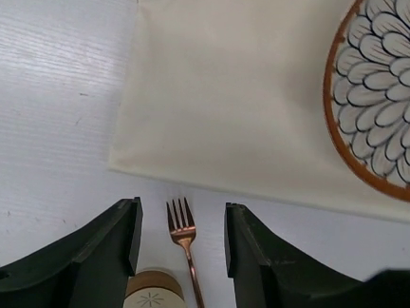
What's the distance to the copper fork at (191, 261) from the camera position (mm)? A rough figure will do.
392 mm
